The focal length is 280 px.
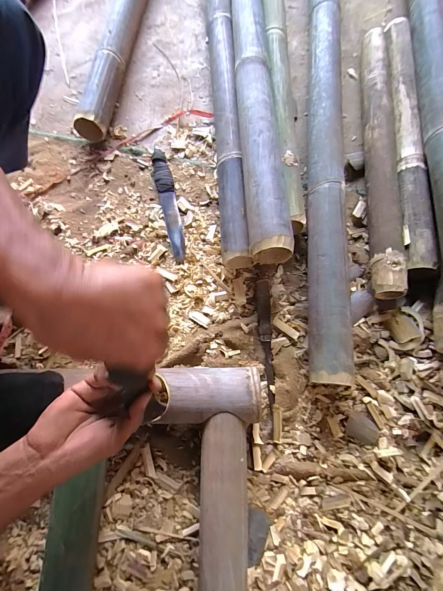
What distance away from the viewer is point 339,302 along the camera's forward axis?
443 mm

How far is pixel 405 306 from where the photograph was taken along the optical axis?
0.50m

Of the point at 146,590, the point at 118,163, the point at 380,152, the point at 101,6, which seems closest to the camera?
the point at 146,590

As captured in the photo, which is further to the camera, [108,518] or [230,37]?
[230,37]

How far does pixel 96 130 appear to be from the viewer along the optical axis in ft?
1.92

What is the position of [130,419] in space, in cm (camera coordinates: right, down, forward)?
(-10.6, 14.5, 32.8)

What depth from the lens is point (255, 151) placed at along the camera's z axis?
0.47m

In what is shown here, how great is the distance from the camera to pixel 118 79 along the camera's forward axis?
0.64 meters

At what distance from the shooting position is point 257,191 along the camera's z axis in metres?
0.44

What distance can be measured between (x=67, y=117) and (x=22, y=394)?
2.045 feet

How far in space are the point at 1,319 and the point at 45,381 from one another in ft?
0.68

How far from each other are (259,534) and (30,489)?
323 mm

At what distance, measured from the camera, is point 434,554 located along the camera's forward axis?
1.322ft

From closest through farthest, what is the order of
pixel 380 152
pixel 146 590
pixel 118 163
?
pixel 146 590
pixel 380 152
pixel 118 163

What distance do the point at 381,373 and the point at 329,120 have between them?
1.590 ft

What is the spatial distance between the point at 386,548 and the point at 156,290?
505mm

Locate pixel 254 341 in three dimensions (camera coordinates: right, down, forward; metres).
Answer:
(0.059, 0.083, 0.501)

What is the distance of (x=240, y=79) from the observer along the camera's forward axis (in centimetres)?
53.1

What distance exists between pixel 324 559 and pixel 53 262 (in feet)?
1.71

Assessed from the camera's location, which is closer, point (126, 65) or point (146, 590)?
point (146, 590)

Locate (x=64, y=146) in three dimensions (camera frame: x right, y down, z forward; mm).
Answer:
(-351, -332, 625)

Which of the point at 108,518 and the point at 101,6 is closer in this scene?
the point at 108,518

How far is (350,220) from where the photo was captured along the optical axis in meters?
0.56
